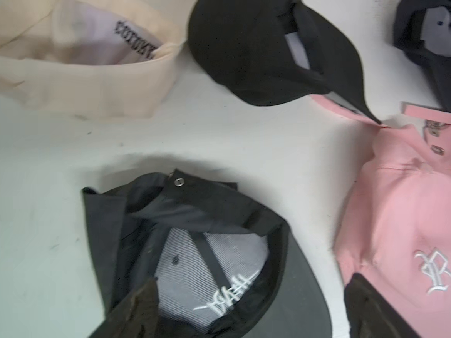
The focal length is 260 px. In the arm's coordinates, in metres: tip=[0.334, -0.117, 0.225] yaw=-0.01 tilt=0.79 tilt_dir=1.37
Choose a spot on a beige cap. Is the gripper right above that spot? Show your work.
Beige cap: pixel (40, 42)
Spot straight below the gripper: (221, 250)
Error right in the picture ≈ -0.216 m
Error up in the picture ≈ 0.214 m
Picture right, in the arm's axes = (cos(yaw), sin(yaw)) = (cos(-0.01), sin(-0.01)) = (1.000, -0.010)
Picture up, in the arm's axes = (-sin(yaw), cos(yaw)) = (0.010, 1.000)
Move = error right * picture right + error up * picture up = -0.216 * (1.000, -0.010) + 0.214 * (0.010, 1.000) = (-0.214, 0.216) m
Goal = tip + move = (0.334, -0.117) + (-0.214, 0.216) = (0.120, 0.099) m
Length of the move = sqrt((-0.214)^2 + 0.216^2) = 0.304 m
Lined up (within 0.02 m)? 0.304 >= 0.02, so no
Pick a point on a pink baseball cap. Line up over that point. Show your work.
Pink baseball cap: pixel (409, 236)
Spot straight below the gripper: (221, 250)
Error right in the picture ≈ 0.205 m
Error up in the picture ≈ 0.012 m
Picture right, in the arm's axes = (cos(yaw), sin(yaw)) = (cos(-0.01), sin(-0.01)) = (1.000, -0.010)
Picture up, in the arm's axes = (-sin(yaw), cos(yaw)) = (0.010, 1.000)
Move = error right * picture right + error up * picture up = 0.205 * (1.000, -0.010) + 0.012 * (0.010, 1.000) = (0.205, 0.010) m
Goal = tip + move = (0.334, -0.117) + (0.205, 0.010) = (0.539, -0.107) m
Length of the move = sqrt(0.205^2 + 0.010^2) = 0.205 m
Lined up before moving (within 0.02 m)? 0.205 >= 0.02, so no
